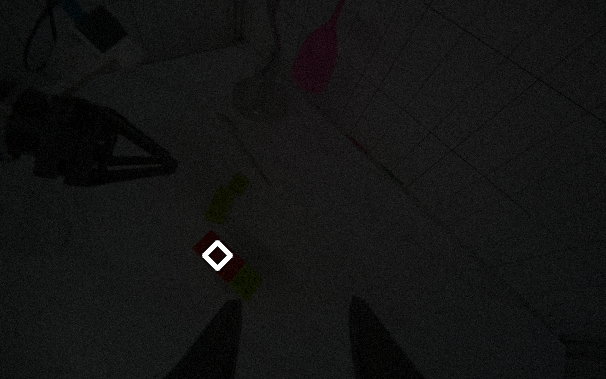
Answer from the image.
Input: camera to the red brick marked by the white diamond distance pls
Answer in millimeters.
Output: 276 mm
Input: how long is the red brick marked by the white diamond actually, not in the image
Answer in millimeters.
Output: 63 mm
